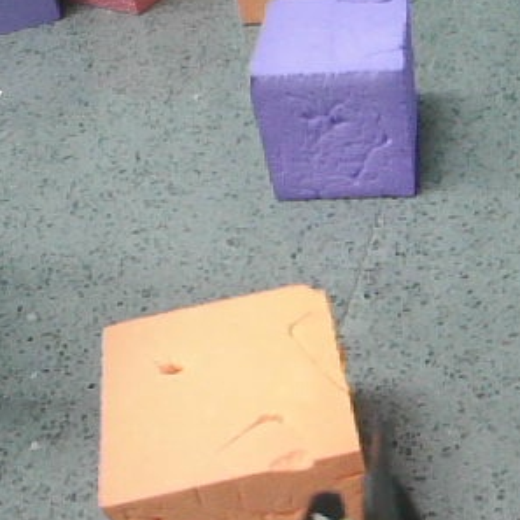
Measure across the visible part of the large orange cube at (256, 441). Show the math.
Physical size ≈ 6.3 cm
Edges: (99, 477), (354, 420)
Apparent size = sqrt((354 - 99)^2 + (477 - 420)^2) = 261 px
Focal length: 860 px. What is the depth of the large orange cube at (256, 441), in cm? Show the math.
Depth = focal length * physical size / apparent size = 860 * 6.3 / 261 = 20.8 cm
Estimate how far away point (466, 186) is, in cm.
35.4
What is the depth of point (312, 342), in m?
0.229
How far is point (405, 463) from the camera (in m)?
0.270
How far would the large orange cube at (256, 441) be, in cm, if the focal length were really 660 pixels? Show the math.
Depth = focal length * physical size / apparent size = 660 * 6.3 / 261 = 15.9 cm
